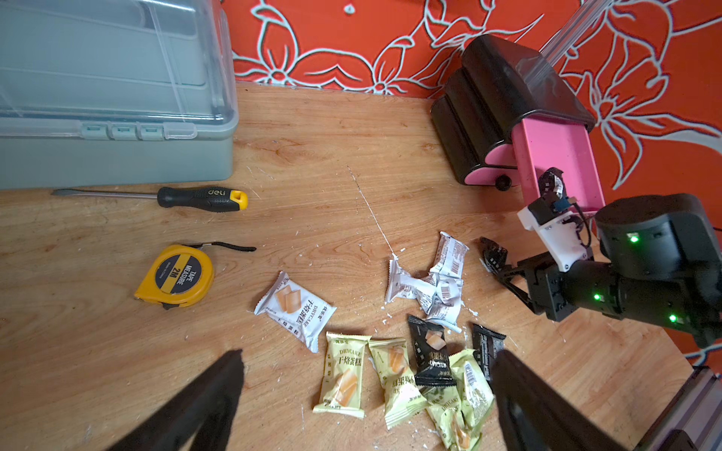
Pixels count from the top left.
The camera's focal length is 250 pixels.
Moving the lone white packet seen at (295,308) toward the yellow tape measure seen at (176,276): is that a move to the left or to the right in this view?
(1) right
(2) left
2
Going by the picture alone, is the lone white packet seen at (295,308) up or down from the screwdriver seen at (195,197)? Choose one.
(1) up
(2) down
2
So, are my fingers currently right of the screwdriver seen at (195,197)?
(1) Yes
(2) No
1
